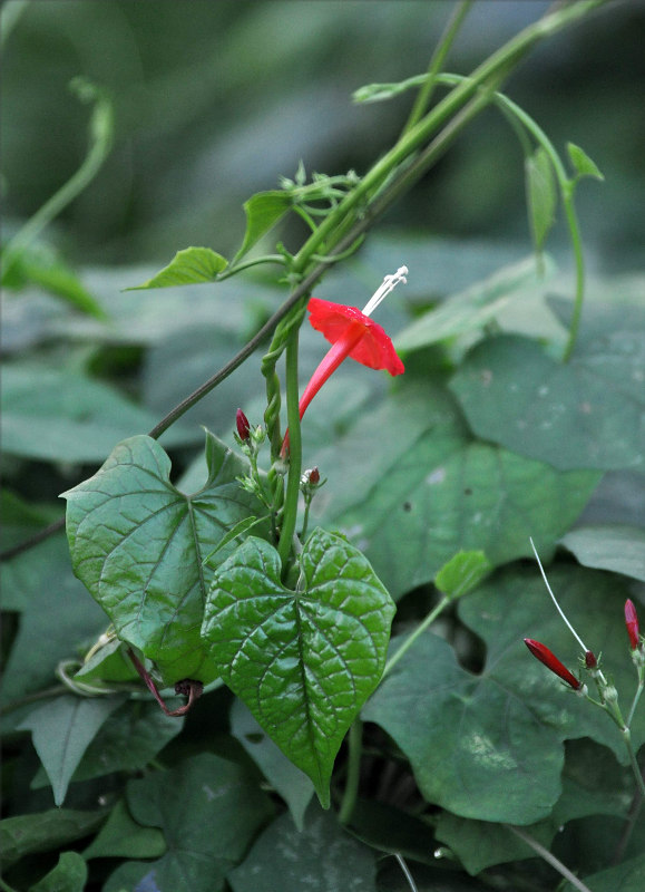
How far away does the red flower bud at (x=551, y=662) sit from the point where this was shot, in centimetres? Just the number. 23.5
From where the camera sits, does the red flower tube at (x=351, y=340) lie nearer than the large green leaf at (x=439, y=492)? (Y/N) Y
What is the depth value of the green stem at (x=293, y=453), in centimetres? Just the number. 22.7
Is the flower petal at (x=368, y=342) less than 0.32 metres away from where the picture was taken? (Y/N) Y
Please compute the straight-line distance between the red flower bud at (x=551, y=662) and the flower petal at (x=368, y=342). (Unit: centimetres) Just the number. 7.0
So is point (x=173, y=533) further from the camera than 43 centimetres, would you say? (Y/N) N
